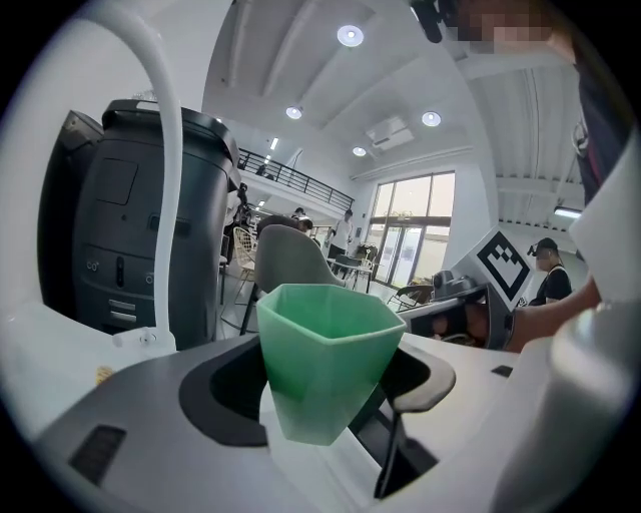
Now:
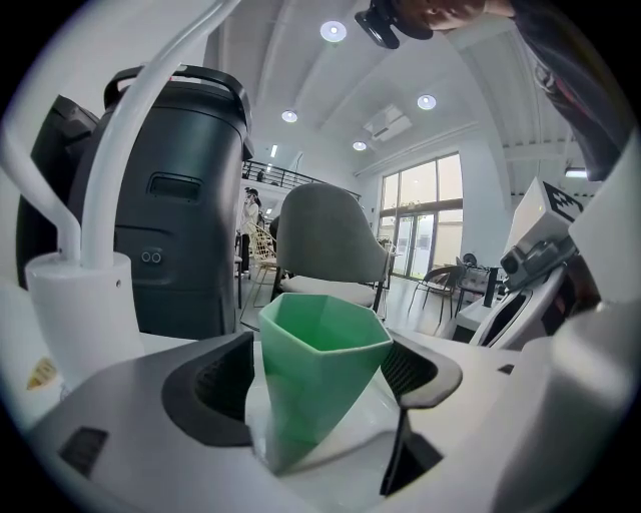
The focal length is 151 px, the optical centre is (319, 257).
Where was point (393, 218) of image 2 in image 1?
[382, 226]
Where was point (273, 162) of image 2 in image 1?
[272, 155]
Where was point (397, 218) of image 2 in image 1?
[386, 227]
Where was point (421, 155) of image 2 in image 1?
[418, 169]
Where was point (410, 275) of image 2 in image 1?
[391, 283]
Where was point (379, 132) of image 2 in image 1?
[380, 141]
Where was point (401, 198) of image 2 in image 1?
[392, 208]
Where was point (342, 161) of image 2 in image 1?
[340, 164]
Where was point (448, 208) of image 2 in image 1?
[436, 224]
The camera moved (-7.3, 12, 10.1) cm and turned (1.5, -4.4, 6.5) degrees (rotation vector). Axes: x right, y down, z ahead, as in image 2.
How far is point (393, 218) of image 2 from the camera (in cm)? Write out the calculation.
Match in image 1: (382, 226)
Lens distortion: small
Corrected for the turn = (382, 226) rotated by (-1.5, 4.4, -6.5) degrees = (392, 221)
Shift in y = 221 - 218 = 3 px, too small to triangulate
Estimated depth ≈ 528.9 cm
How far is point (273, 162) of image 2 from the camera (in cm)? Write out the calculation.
Match in image 1: (272, 155)
Lens distortion: too large to triangulate
Estimated depth ≈ 509.5 cm
